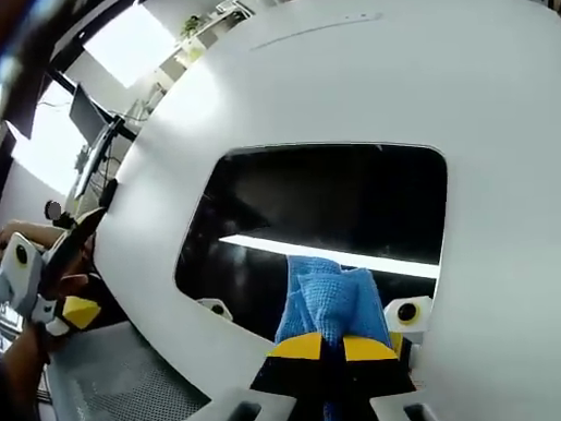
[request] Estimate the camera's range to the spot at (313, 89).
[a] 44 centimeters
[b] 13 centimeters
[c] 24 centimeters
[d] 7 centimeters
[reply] [c] 24 centimeters
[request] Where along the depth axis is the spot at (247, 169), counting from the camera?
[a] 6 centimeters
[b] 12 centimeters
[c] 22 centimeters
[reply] [c] 22 centimeters
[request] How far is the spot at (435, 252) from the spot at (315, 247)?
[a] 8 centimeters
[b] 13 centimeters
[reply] [a] 8 centimeters
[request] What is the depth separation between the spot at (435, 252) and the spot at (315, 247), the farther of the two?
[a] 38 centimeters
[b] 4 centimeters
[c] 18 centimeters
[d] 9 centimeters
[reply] [b] 4 centimeters
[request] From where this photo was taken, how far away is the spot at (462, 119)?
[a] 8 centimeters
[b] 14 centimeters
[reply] [b] 14 centimeters
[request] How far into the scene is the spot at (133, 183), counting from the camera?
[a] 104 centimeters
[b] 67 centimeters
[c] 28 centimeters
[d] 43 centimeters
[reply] [d] 43 centimeters
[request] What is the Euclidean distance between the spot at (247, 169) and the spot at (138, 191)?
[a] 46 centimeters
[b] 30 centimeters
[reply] [b] 30 centimeters
